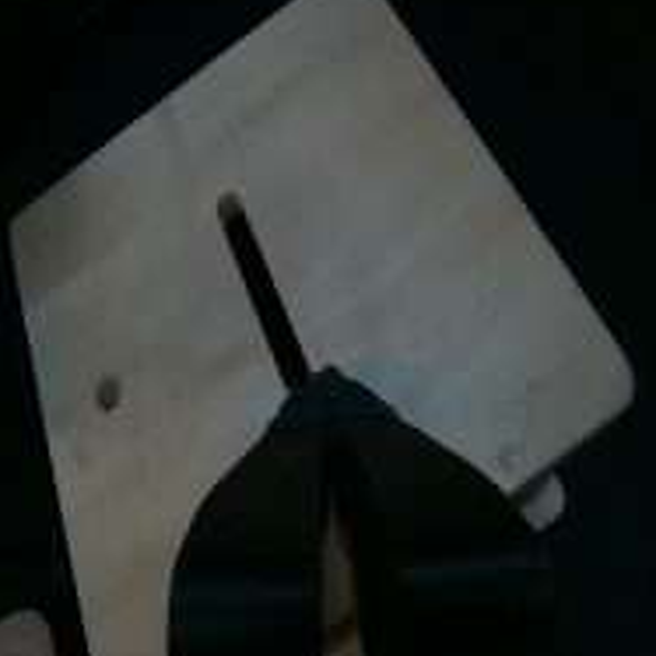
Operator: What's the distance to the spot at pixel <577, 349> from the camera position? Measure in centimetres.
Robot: Close to 14.3cm.
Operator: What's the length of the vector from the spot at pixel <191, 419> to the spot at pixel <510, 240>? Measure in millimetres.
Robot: Around 98mm, point to point.
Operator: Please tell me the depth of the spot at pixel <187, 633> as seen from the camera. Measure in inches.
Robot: Depth: 2.7in.
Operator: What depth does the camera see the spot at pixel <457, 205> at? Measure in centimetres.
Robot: It's about 16.3cm away.
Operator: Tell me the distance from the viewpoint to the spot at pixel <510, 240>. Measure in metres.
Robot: The spot at pixel <510, 240> sits about 0.157m away.
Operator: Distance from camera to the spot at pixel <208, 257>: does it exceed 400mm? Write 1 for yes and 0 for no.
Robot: 0
